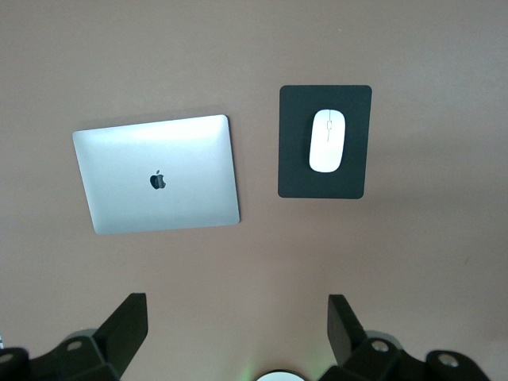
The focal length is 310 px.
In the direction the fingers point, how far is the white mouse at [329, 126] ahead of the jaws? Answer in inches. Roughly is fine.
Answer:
Looks like 16in.
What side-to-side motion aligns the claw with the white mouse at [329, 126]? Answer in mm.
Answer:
Roughly 138mm right for the white mouse at [329, 126].
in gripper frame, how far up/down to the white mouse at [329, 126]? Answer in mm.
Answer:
It's 147mm up in the gripper's frame.
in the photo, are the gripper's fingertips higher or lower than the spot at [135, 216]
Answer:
The gripper's fingertips are lower in the photo.
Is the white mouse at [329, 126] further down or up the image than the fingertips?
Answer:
In the image, the white mouse at [329, 126] appears further up.
